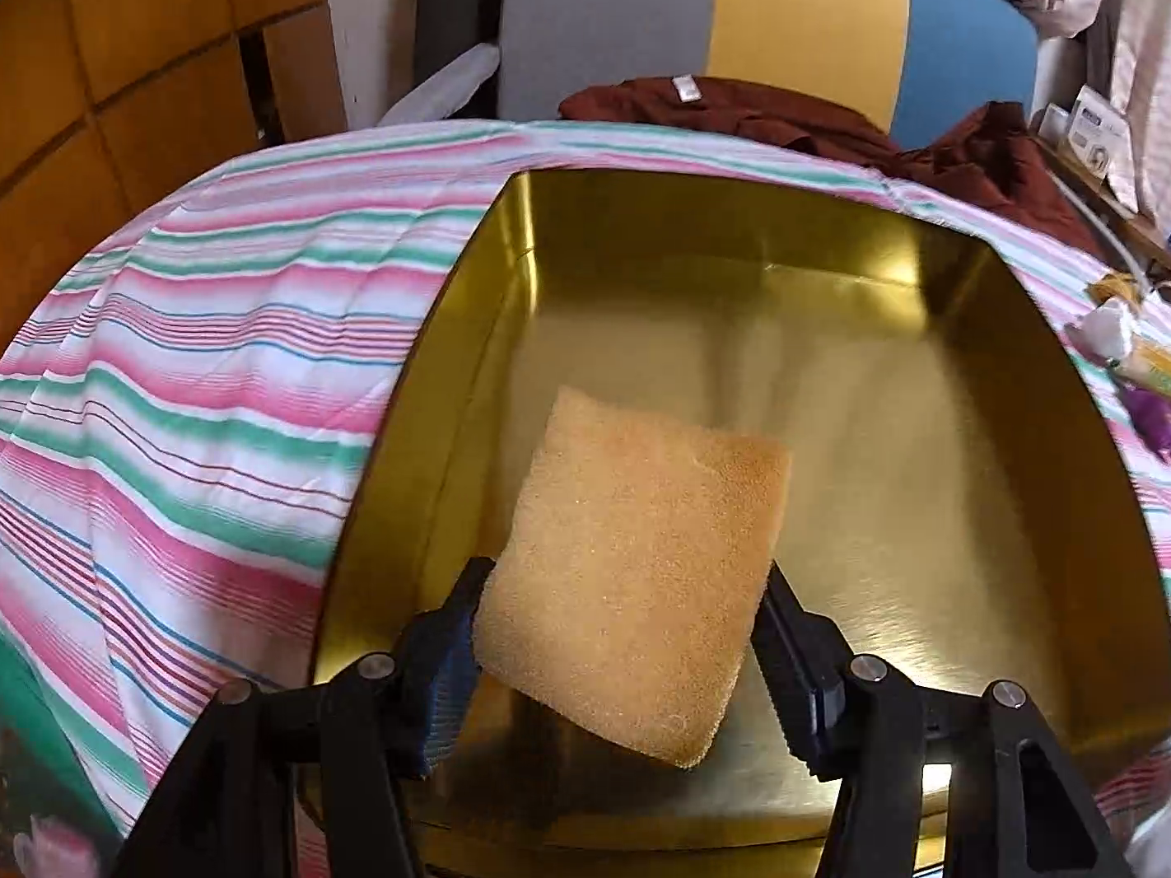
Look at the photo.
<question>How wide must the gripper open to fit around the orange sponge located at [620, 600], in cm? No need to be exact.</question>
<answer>5</answer>
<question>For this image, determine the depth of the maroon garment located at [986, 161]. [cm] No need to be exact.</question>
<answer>64</answer>
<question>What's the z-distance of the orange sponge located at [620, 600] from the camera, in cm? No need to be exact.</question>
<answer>9</answer>
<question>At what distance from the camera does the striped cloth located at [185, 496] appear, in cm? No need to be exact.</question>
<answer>16</answer>
